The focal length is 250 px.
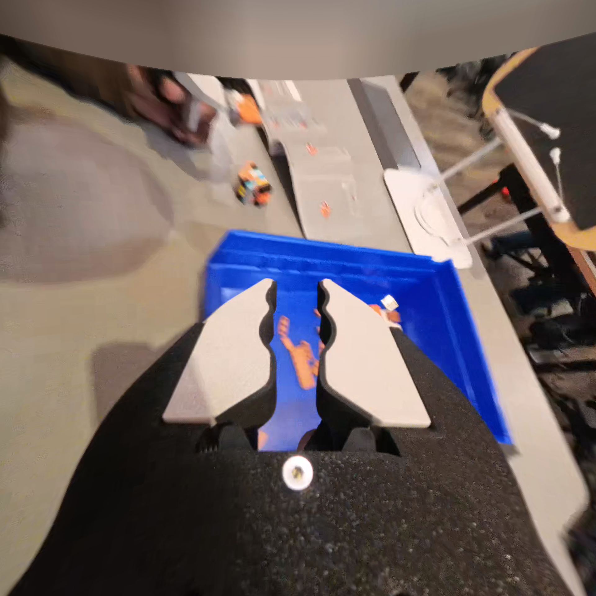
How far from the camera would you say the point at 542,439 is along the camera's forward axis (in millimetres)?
432

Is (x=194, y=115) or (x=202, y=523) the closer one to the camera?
(x=202, y=523)

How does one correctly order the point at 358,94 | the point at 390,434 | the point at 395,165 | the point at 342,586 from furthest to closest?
the point at 358,94 → the point at 395,165 → the point at 390,434 → the point at 342,586

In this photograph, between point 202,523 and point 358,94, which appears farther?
point 358,94

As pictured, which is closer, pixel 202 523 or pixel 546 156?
pixel 202 523

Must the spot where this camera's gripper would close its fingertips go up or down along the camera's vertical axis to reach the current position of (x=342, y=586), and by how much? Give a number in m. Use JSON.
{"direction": "down", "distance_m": 0.052}

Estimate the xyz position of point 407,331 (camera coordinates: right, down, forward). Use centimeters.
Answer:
(16.1, 4.9, 36.8)

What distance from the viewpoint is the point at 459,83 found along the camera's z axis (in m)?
3.41

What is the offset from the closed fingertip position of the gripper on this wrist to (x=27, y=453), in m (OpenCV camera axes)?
(-0.208, 0.128, 0.048)

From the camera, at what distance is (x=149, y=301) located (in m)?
0.26

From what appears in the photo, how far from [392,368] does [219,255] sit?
0.649ft

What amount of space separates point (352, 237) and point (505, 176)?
159.9 centimetres

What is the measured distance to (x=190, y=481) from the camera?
0.05m

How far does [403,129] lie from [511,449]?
26.84 inches

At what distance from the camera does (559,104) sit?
14.47 inches

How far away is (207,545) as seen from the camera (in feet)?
0.13

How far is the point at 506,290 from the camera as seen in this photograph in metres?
2.07

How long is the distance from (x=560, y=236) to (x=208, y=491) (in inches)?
21.43

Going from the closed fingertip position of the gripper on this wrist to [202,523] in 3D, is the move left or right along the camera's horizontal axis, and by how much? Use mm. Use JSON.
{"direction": "left", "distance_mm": 16}

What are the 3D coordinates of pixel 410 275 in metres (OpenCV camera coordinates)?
(0.152, -0.031, 0.338)

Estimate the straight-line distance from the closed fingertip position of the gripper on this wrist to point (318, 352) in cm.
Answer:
18.9

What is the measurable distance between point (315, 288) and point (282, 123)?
0.29 m

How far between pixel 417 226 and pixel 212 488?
0.53 meters

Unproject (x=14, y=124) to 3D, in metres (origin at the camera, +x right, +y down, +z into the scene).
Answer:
(-0.300, -0.184, 0.265)

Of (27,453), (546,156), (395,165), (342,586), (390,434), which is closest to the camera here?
(342,586)

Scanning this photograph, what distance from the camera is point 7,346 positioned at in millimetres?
207

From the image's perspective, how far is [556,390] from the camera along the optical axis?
1811 millimetres
